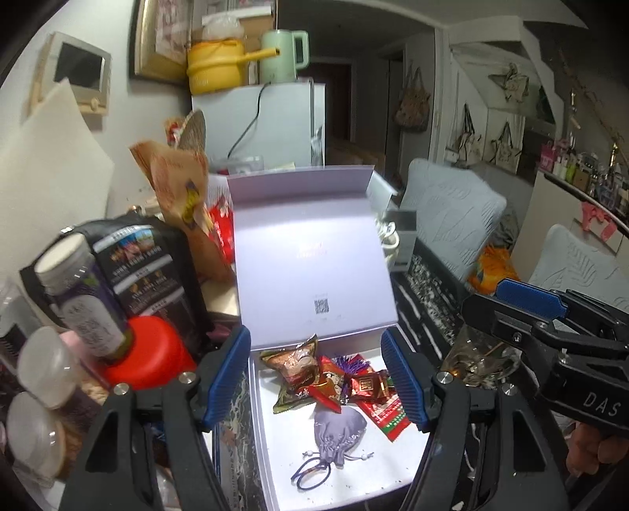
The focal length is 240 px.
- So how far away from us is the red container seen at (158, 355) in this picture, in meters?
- approximately 0.186 m
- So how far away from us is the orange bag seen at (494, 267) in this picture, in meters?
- approximately 1.197 m
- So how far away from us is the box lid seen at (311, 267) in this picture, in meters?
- approximately 0.345 m
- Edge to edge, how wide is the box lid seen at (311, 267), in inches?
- approximately 8.7 in
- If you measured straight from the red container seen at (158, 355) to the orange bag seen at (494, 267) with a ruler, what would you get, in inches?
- approximately 64.3 in
